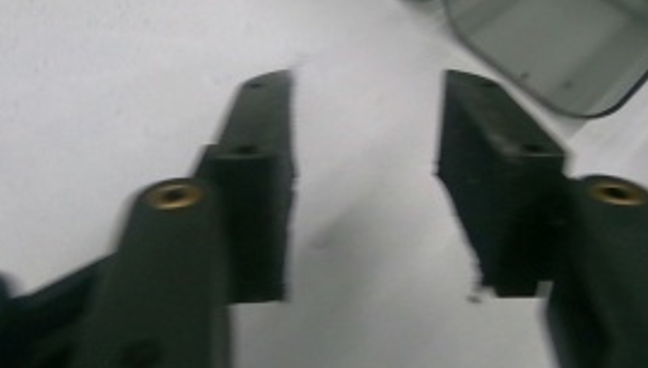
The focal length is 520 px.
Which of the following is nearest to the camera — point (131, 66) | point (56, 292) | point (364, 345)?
point (56, 292)

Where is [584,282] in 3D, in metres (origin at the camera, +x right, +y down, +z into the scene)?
(0.034, 0.013, 0.069)

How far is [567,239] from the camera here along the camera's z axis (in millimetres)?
75

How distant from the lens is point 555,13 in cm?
17.1

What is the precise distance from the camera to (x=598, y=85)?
6.17 inches

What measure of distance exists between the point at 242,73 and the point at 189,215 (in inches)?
3.23

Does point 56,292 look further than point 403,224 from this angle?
No

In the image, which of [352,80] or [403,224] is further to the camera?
[352,80]

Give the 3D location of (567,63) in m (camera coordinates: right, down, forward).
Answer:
(0.077, -0.038, 0.160)

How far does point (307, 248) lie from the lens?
0.407 feet

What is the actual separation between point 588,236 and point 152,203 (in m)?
0.061

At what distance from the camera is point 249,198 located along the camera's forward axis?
8.1 centimetres

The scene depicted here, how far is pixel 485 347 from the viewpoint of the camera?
117 mm

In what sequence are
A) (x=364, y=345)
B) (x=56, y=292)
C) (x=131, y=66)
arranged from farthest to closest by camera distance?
1. (x=131, y=66)
2. (x=364, y=345)
3. (x=56, y=292)

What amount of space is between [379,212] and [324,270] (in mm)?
20

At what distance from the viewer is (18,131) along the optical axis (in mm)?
132

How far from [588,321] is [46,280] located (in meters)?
0.105

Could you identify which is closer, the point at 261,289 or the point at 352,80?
the point at 261,289

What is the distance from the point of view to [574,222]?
0.241ft

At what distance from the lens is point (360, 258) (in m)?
0.124

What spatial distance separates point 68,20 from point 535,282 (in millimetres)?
143

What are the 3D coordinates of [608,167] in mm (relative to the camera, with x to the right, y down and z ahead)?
(80, -5, 144)

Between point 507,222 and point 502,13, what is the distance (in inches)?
4.41
